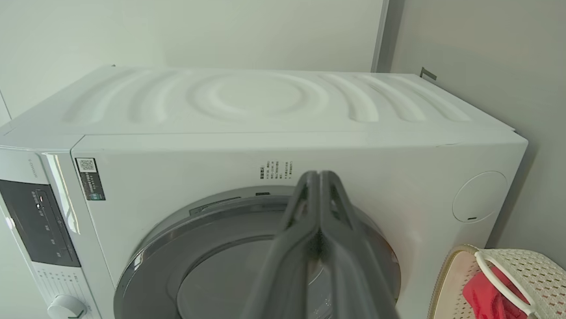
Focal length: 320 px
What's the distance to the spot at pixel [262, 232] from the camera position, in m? The camera sees the spot at pixel [262, 232] at a depth of 0.471 meters.
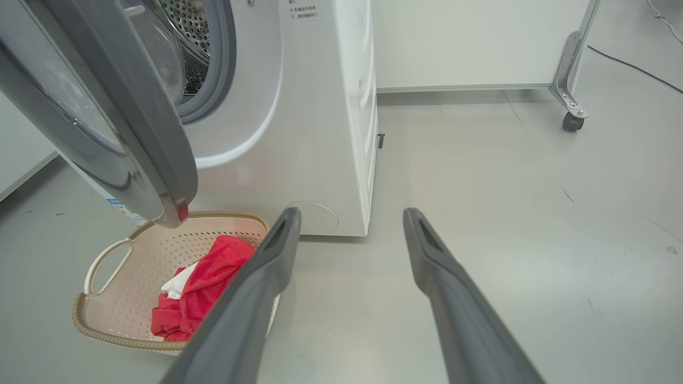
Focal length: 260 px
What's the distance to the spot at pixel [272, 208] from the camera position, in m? The camera sees the spot at pixel [272, 208] at a depth of 0.510 meters.
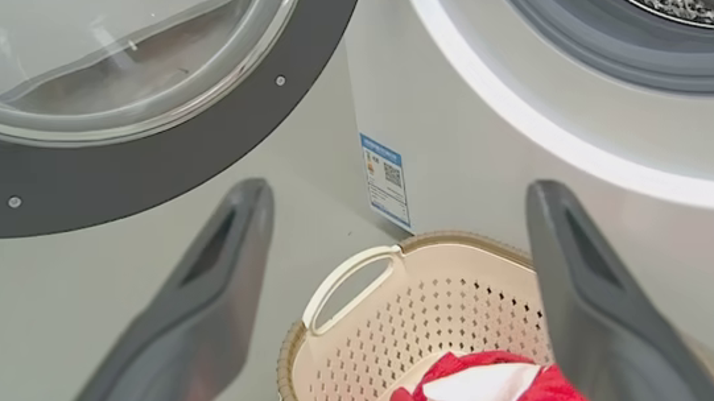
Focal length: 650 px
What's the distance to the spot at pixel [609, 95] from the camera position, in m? The camera sees the spot at pixel [609, 95] at a depth of 0.461 meters.
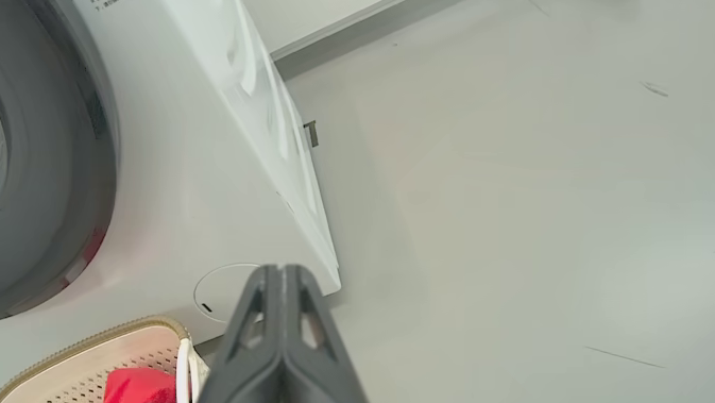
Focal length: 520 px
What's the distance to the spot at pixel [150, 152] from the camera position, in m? The camera sees the spot at pixel [150, 152] at a depth of 0.457 meters.
